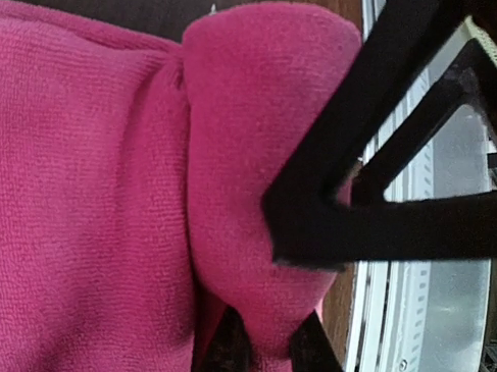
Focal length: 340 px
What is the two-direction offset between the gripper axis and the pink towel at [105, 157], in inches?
left: 2 inches; up: 2 inches
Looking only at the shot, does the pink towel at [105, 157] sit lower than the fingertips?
no
